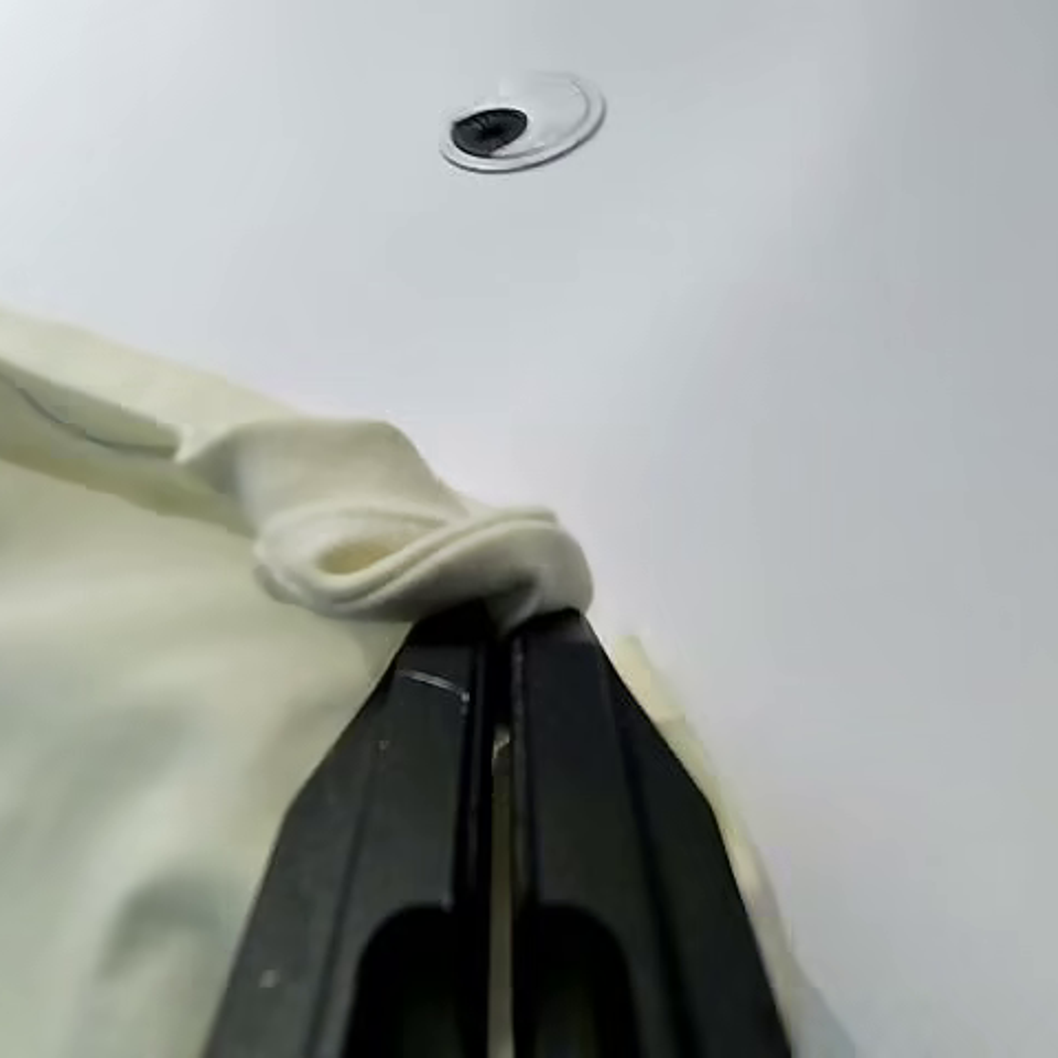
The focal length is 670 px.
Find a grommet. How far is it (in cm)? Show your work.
Location: (541, 115)
Edge pixels: (441, 142), (601, 102)
Span in pixels = sqrt((601 - 441)^2 + (142 - 102)^2) = 165 px
True span: about 6.0 cm
Depth = focal length * true span / span in pixels = 670 * 6.0 / 165 = 24.4 cm
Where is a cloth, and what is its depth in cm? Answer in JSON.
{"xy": [95, 567], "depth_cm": 14.3}
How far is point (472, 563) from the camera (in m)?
0.078
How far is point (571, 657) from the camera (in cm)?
7.3
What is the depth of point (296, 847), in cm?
6.1
